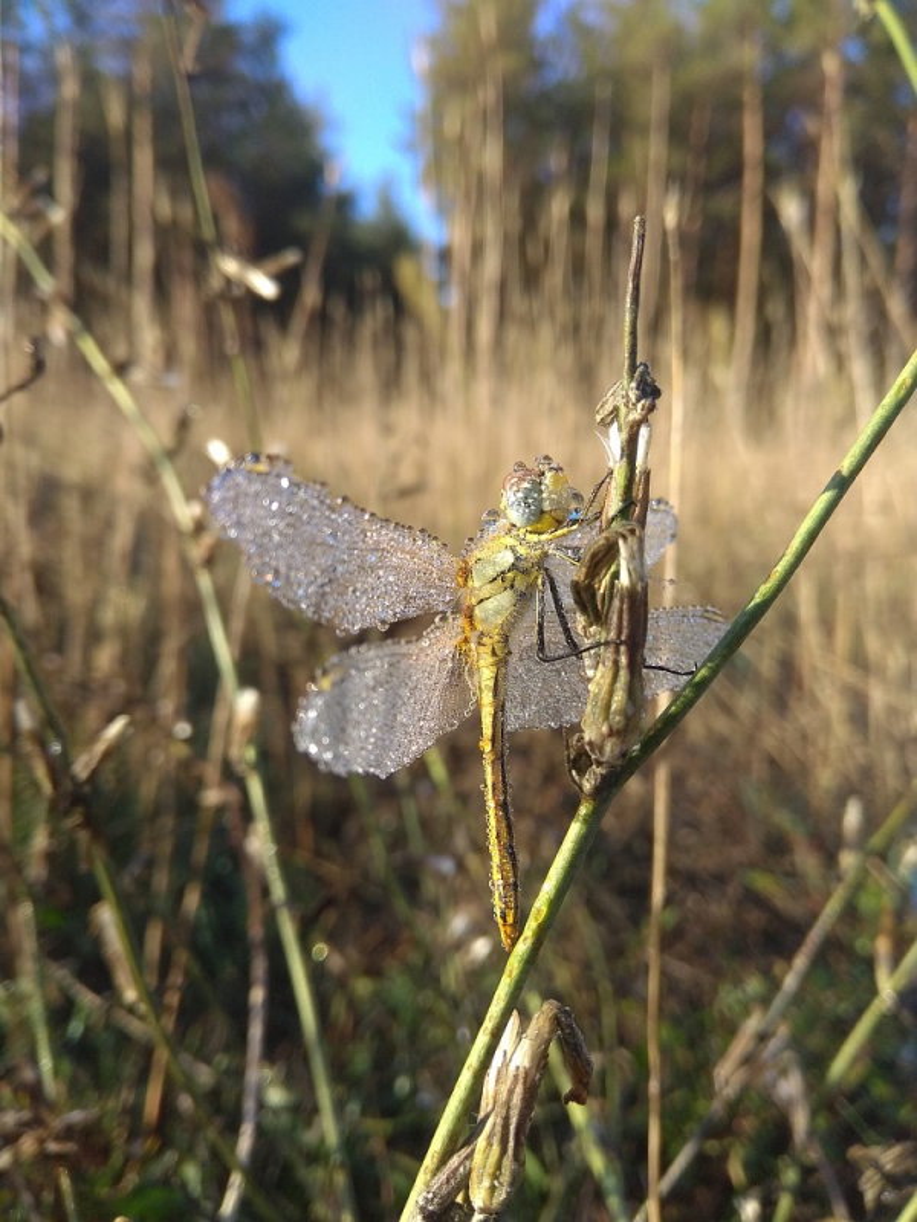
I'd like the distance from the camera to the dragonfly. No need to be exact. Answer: 9cm
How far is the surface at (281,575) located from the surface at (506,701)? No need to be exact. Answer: 2cm
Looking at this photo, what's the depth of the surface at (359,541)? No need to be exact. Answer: 10cm
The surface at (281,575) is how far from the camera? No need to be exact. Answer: 10cm
